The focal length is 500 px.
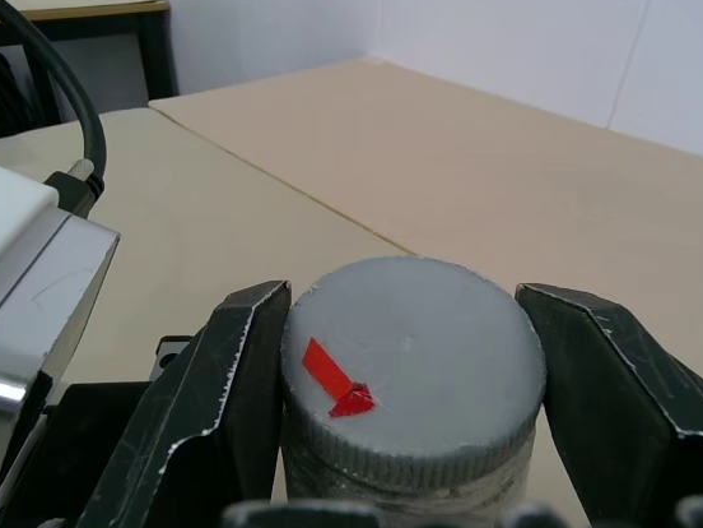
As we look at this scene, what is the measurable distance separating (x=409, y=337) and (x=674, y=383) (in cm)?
3.9

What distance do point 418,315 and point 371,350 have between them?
1.2 cm

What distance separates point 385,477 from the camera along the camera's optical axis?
0.071m

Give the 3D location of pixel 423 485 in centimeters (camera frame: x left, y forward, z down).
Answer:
(-1.0, 7.1, 3.1)

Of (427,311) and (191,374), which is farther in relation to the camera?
(427,311)

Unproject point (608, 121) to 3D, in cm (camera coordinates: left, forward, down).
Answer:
(-32.6, 61.9, -18.0)

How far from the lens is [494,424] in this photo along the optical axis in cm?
7.4

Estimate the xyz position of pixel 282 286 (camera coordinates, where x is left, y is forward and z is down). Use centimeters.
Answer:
(1.3, 9.3, 0.4)

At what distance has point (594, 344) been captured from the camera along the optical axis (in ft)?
0.236

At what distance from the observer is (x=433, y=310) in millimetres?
91

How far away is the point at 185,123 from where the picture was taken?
0.562 meters

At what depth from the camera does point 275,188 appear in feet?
1.476

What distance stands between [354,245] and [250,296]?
0.296 m

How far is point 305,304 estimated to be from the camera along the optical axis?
0.092m

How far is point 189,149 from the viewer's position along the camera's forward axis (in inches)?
20.07

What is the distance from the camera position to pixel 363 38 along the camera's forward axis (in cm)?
81.3

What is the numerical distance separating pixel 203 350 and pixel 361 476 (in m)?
0.029

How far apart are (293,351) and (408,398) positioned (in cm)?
2.1
